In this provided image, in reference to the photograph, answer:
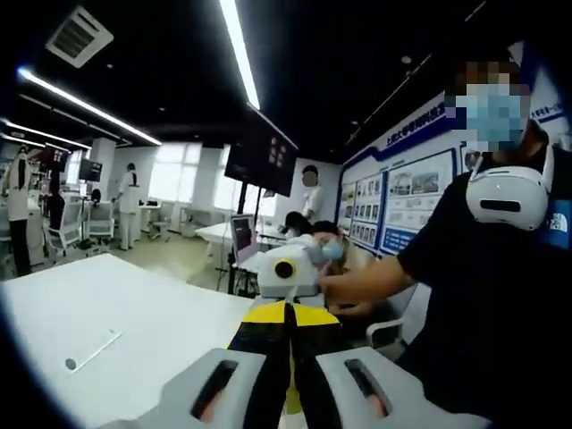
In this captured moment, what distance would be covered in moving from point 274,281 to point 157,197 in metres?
5.45

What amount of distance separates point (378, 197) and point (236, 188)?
11.133ft

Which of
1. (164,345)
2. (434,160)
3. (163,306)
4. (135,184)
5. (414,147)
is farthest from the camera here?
(135,184)

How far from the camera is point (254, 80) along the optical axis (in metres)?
1.73

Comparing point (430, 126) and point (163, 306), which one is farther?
point (430, 126)

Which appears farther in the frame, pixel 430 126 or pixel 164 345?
pixel 430 126

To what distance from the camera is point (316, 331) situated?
6.7 centimetres

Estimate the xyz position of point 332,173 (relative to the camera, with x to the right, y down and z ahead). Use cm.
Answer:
(109.7, -103.9, 462.2)

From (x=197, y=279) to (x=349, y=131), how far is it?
11.678ft

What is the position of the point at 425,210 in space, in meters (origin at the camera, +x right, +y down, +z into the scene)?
(1.304, -0.043, 1.468)

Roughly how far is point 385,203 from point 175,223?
4.63 m

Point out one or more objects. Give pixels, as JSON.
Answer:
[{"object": "white table", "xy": [108, 313]}, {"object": "dark shirt", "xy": [500, 295]}, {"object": "block", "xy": [290, 394]}, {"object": "pale stick", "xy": [96, 351]}]

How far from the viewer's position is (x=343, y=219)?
3.85 metres

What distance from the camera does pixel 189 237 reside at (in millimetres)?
4324

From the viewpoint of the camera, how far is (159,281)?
683 millimetres

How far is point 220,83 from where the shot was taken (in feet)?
7.27

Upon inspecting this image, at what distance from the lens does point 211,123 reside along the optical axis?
3502mm

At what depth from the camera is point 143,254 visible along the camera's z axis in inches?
100.47
